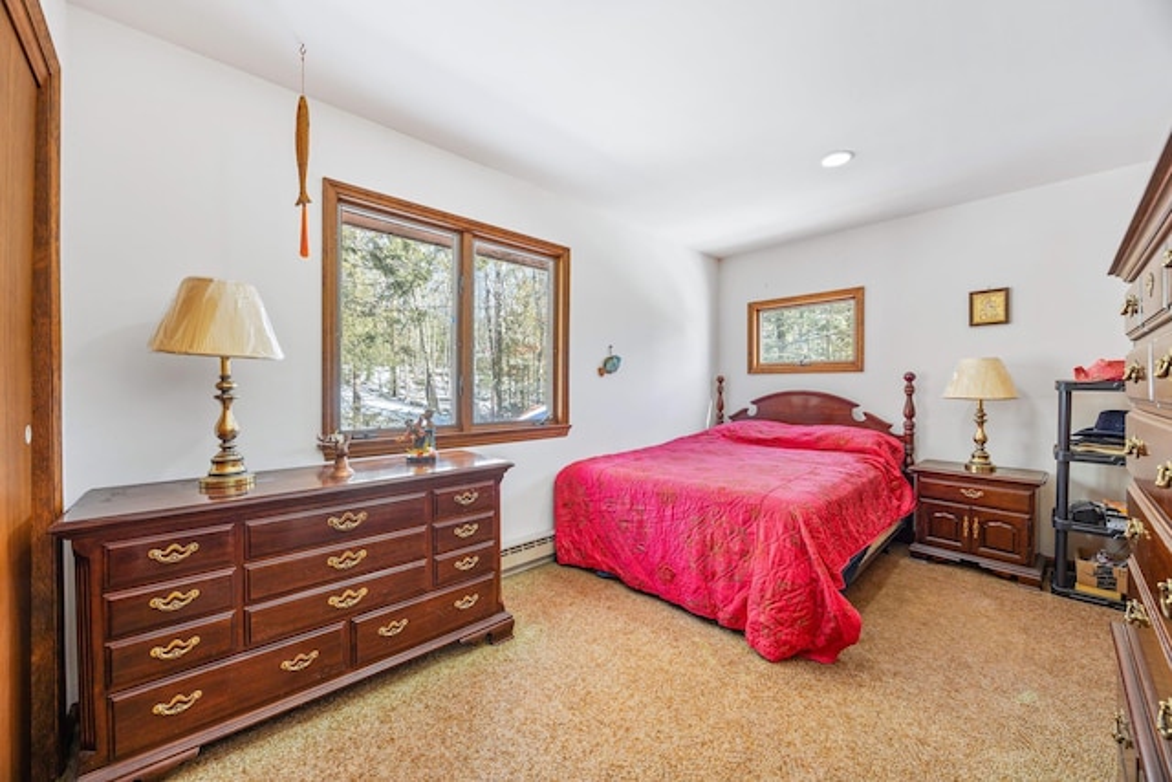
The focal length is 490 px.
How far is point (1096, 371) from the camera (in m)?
2.62
